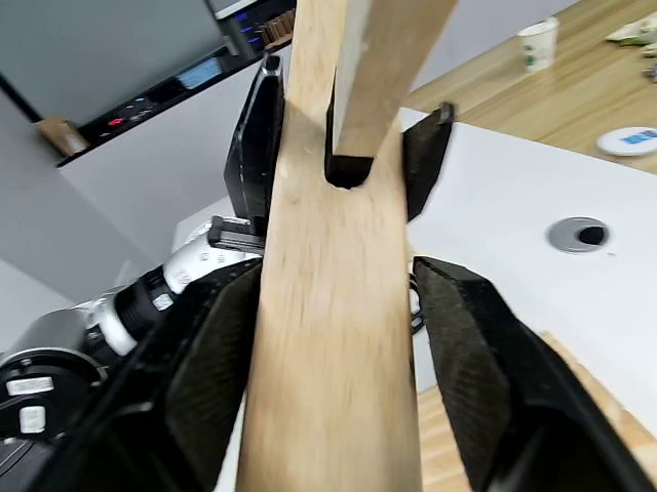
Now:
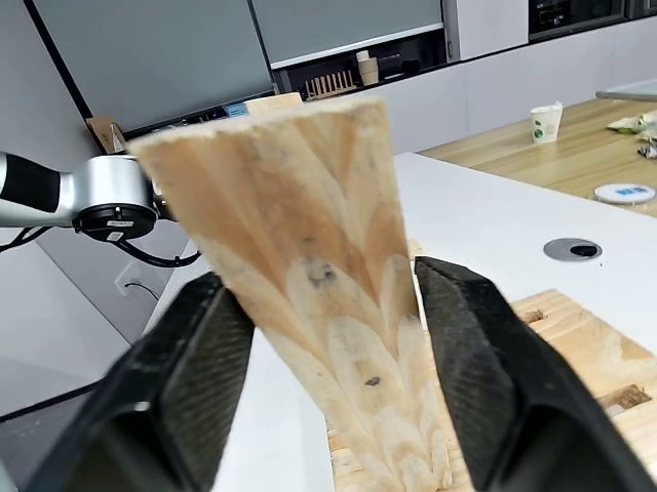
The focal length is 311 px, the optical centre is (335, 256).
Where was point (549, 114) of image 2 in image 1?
[541, 35]
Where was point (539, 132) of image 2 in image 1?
[531, 59]
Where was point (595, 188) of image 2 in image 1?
[599, 136]
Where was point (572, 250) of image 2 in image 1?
[578, 236]
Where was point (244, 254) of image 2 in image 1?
moved
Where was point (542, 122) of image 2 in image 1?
[534, 46]
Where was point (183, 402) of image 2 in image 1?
on the gripper
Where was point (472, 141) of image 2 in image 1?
[457, 75]
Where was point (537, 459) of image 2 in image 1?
on the gripper
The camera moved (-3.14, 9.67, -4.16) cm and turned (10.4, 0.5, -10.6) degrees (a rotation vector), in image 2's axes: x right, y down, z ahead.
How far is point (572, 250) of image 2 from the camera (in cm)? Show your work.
Same point in image 1: (578, 236)
Lens distortion: small
Without the rotation = (578, 236) rotated by (-10.4, -0.5, 10.6) degrees = (572, 338)
Shift in y = 338 − 250 = 88 px
Pixels from centre = 338 − 256 = 82 px
Depth = (focal length × move down − pixels from centre × move ahead) / shift = (311 × 9.67 − 82 × (-4.16)) / 88 = (3007.37 − (-341.12)) / 88 = 3348.49 / 88 = 38.1 cm
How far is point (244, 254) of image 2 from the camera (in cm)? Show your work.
Same point in image 1: it moved, so can't triangulate
Estimated depth ≈ 6.7 cm
